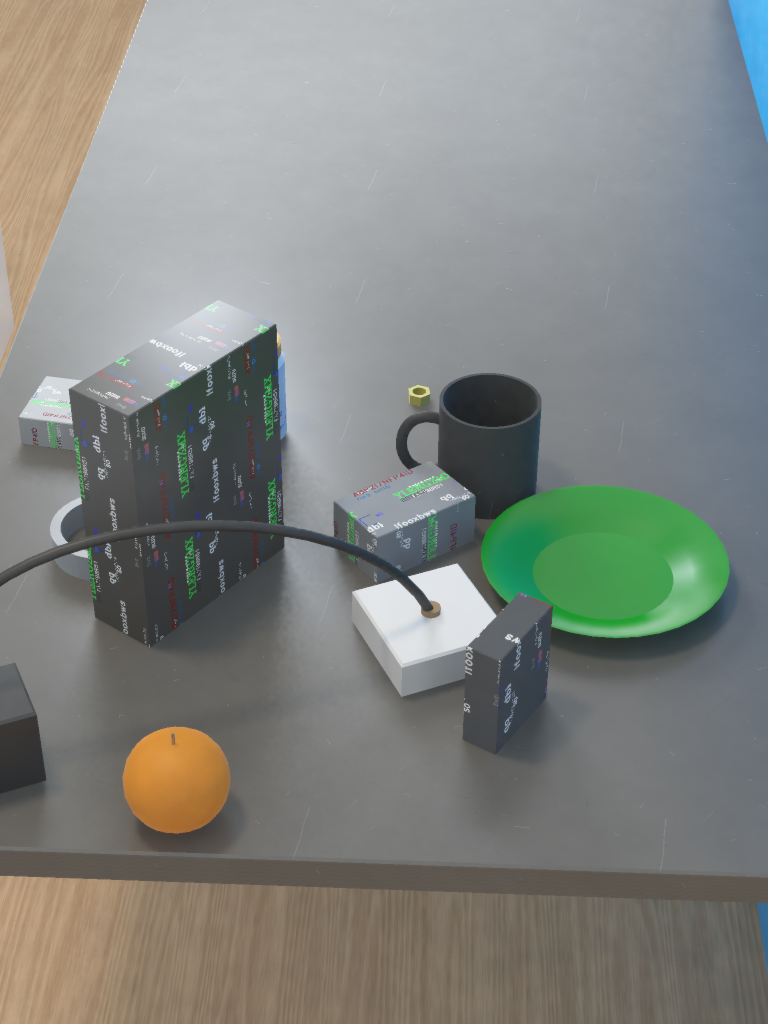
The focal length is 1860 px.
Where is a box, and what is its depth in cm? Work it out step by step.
Location: (406, 518)
Edge pixels: (389, 478), (423, 562)
Apparent size = sqrt((423 - 389)^2 + (562 - 478)^2) = 91 px
Actual size ≈ 7.7 cm
Depth = focal length * actual size / apparent size = 1860 * 7.7 / 91 = 157.4 cm
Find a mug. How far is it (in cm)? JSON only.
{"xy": [482, 450], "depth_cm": 156.1}
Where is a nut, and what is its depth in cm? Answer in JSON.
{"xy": [419, 395], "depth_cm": 174.1}
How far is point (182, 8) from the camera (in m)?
2.532
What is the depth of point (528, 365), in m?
1.803
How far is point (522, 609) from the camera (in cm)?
136.1
